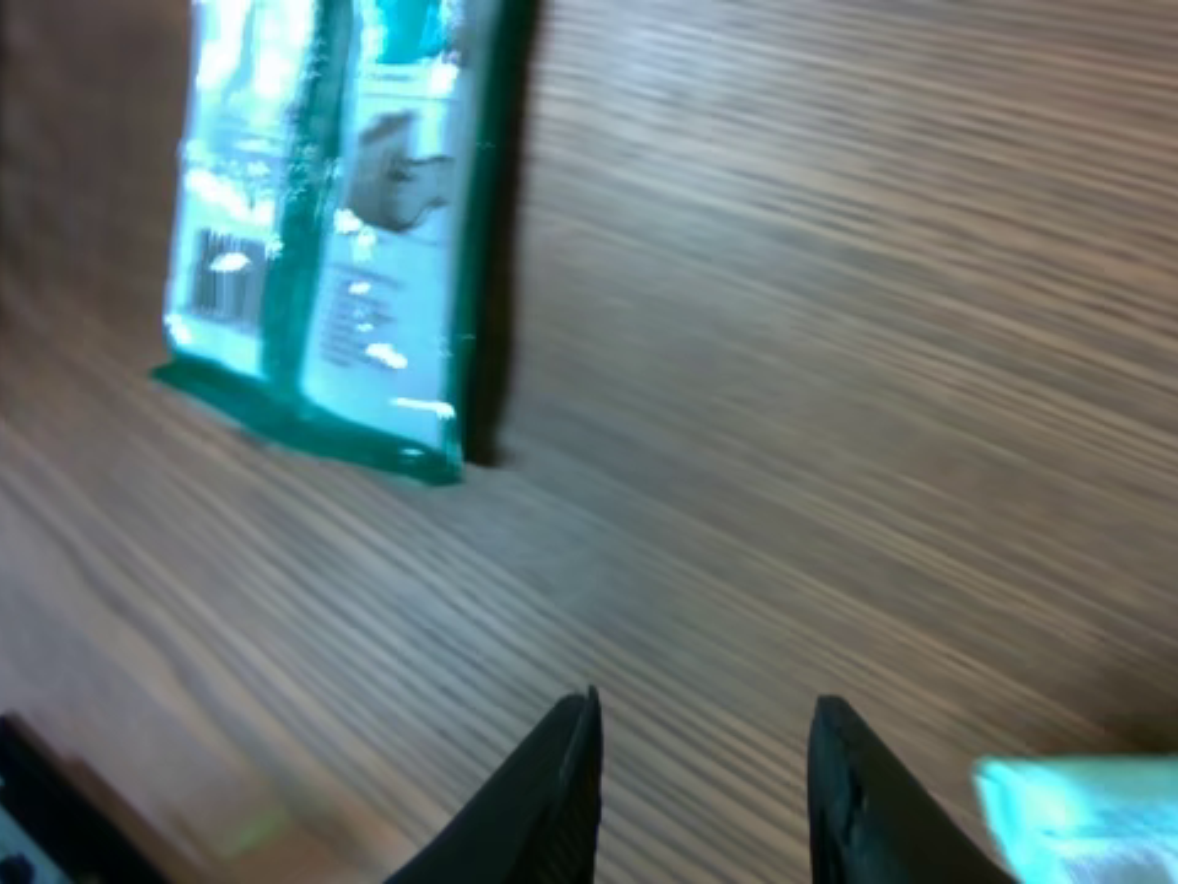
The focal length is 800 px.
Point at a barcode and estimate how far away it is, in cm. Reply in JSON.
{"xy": [234, 259], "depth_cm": 26.5}
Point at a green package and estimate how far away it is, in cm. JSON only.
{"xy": [349, 89], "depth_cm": 24.1}
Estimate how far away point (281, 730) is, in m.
0.31
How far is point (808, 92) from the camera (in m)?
0.19
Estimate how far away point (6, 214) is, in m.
0.36
